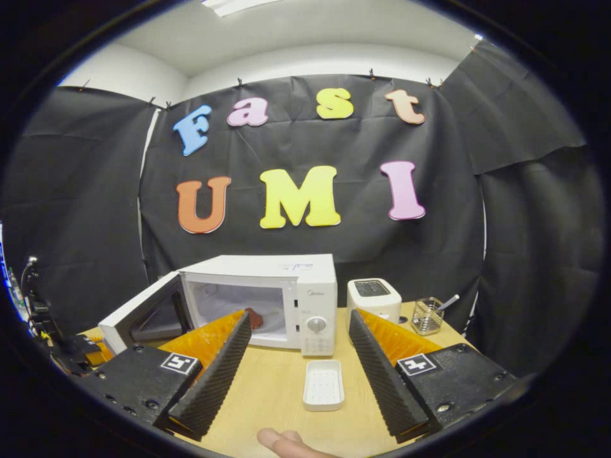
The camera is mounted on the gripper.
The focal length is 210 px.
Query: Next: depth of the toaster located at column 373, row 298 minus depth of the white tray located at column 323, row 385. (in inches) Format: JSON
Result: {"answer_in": 7.0}
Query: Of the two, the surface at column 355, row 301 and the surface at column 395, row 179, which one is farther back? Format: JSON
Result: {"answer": "surface at column 395, row 179"}
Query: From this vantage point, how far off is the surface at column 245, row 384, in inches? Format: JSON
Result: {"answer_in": 11.8}
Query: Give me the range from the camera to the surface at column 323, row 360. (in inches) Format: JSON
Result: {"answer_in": 14.1}
